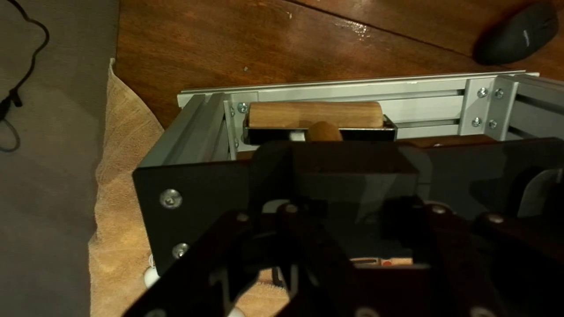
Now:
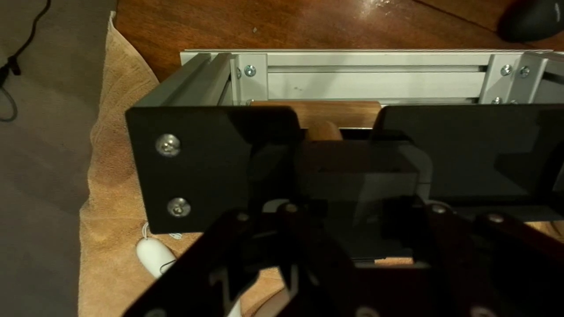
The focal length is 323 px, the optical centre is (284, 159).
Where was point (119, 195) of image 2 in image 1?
[125, 228]
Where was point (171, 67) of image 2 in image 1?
[168, 106]
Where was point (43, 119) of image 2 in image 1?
[46, 147]
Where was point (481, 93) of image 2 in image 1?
[461, 115]
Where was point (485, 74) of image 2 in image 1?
[463, 97]
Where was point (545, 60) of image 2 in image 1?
[516, 83]
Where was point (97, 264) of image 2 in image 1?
[107, 294]
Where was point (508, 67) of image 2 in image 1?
[484, 89]
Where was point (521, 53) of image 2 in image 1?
[495, 76]
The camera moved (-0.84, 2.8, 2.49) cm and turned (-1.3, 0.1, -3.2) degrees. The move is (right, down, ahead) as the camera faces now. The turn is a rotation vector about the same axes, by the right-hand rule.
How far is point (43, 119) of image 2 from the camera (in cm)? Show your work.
In image 1: (46, 147)
Lens distortion: small
With the camera's turn undone = (46, 147) rotated by (1.3, -0.1, 3.2) degrees = (46, 126)
Disparity in y = 126 - 119 = 7 px, too small to triangulate
Estimated depth: about 119.4 cm
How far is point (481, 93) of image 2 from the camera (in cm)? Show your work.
In image 1: (461, 115)
Lens distortion: small
With the camera's turn undone = (461, 115) rotated by (1.3, -0.1, 3.2) degrees = (463, 118)
Disparity in y = 118 - 93 = 25 px
Pixels from centre = 118 - 159 = -41 px
Depth = (focal length * move down - pixels from centre * move ahead) / disparity = (323 * 2.8 - (-41) * 2.49) / 25 = (904.4 - (-102.09)) / 25 = 1006.49 / 25 = 40.3 cm
